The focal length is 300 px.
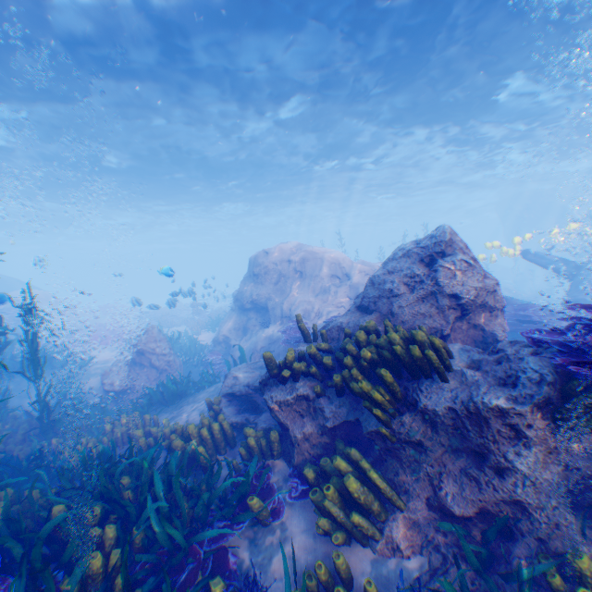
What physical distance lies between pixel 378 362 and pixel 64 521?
4.39m

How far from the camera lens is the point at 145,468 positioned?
4.50 m

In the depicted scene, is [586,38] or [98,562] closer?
[98,562]

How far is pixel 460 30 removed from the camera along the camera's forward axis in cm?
1113

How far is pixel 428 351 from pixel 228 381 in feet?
17.0

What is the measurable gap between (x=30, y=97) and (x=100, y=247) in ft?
210

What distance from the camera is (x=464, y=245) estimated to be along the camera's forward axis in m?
5.82

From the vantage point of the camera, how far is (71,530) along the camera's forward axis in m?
3.54

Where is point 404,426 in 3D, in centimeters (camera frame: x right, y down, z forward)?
(140, 168, 380)

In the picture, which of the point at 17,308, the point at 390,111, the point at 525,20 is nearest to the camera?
the point at 525,20

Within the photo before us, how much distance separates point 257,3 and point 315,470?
43.1 ft

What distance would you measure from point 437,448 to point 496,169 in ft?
110

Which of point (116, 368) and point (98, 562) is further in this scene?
point (116, 368)

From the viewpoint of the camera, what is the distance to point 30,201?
95.8 ft

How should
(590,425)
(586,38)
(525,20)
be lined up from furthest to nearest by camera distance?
1. (586,38)
2. (525,20)
3. (590,425)

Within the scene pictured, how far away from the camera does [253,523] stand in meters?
4.24

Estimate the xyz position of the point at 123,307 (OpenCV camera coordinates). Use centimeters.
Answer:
(-2036, 136, 3494)

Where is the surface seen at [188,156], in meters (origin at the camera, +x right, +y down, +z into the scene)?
(-7.66, -9.90, 21.05)

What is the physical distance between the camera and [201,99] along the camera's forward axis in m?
14.4

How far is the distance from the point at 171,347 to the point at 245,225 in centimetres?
4079

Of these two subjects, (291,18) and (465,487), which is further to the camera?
(291,18)

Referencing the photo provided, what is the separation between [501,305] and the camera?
235 inches

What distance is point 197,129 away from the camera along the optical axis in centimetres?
1723
